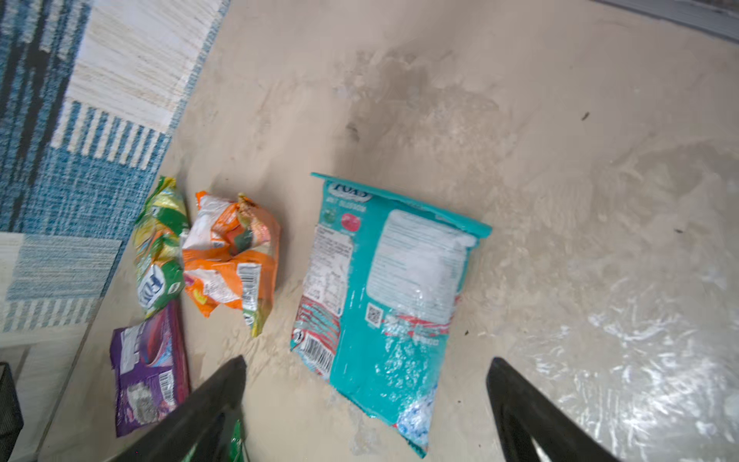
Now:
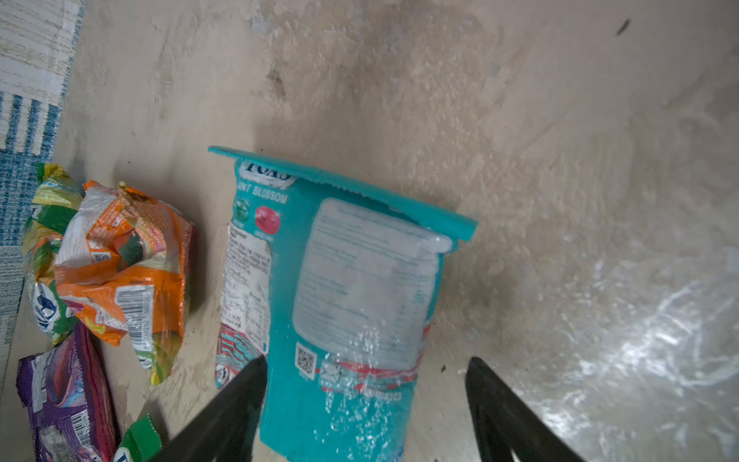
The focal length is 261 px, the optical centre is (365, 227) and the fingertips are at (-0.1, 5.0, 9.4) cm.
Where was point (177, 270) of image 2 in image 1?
[274, 256]
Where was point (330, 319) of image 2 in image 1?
[394, 286]
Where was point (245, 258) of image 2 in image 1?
[331, 247]
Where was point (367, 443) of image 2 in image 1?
[413, 375]
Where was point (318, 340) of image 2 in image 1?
[384, 300]
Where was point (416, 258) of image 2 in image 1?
[453, 248]
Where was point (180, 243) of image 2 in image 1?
[276, 237]
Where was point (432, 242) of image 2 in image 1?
[463, 239]
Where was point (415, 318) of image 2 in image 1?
[450, 288]
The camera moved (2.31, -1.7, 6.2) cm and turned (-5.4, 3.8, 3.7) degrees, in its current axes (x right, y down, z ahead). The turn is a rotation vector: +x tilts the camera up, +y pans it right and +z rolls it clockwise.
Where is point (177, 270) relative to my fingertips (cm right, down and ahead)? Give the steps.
In image 1: (274, 256)
Lens distortion: small
Corrected for the turn = (274, 256) rotated by (5.4, -3.8, -3.7) degrees = (256, 238)
Parallax in x = 256 - 177 = 79 px
Pixels from centre = 256 - 365 = -109 px
Depth = (focal length · move right - pixels from centre · move ahead) / parallax = (261 · 2.31 - (-109) · 6.2) / 79 = (602.91 - (-675.8)) / 79 = 1278.71 / 79 = 16.2 cm
Right of the camera ≈ -11.7 cm
Down from the camera ≈ 2.5 cm
From the fingertips = (right, down, depth) - fingertips = (-11.7, 2.5, 16.2) - (-0.1, 5.0, 9.4) = (-11.6, -2.5, 6.8) cm
Between the fingers? no
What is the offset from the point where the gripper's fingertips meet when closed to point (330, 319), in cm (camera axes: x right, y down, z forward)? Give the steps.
In image 1: (394, 286)
Lens distortion: small
Corrected for the turn = (394, 286) rotated by (5.4, -3.8, -3.7) degrees = (379, 259)
Parallax in y = 259 - 319 = -60 px
Pixels from centre = 259 - 227 = 32 px
Depth = (focal length · move down - pixels from centre · move ahead) / parallax = (261 · (-1.7) - 32 · 6.2) / (-60) = (-443.7 - 198.4) / (-60) = -642.1 / (-60) = 10.7 cm
Right of the camera ≈ -1.4 cm
Down from the camera ≈ 3.5 cm
From the fingertips = (right, down, depth) - fingertips = (-1.4, 3.5, 10.7) - (-0.1, 5.0, 9.4) = (-1.3, -1.5, 1.3) cm
Between the fingers? no
